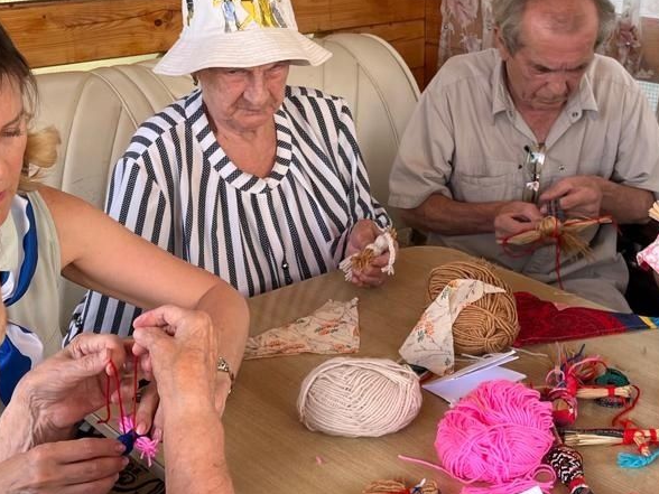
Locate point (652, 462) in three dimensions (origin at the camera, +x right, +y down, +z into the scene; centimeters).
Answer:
(46, 30, 149)

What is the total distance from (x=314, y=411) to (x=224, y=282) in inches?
15.0

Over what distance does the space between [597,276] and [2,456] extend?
5.45 feet

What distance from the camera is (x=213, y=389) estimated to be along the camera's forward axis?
1417 millimetres

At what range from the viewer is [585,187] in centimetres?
263

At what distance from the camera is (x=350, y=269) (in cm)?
215

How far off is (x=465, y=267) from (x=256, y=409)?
0.52m

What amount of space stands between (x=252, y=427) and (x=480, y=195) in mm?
1333

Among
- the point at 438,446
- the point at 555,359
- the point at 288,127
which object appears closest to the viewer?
the point at 438,446

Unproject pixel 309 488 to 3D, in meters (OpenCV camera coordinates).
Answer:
(-0.03, 0.33, 1.47)

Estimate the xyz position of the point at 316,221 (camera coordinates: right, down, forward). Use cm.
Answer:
(-3, -6, 236)

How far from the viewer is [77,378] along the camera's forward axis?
150 centimetres

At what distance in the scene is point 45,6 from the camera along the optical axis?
292 centimetres

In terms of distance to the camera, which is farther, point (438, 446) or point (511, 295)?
point (511, 295)

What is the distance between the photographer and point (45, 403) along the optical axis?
152 centimetres

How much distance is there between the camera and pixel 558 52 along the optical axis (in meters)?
2.51

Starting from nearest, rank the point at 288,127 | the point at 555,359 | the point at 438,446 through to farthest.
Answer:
the point at 438,446
the point at 555,359
the point at 288,127

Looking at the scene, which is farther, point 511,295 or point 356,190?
point 356,190

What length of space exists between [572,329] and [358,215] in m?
0.70

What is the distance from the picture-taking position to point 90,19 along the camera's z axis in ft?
9.89

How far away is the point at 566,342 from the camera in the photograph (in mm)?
1862

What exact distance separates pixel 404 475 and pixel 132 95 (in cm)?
167

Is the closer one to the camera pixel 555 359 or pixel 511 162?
pixel 555 359
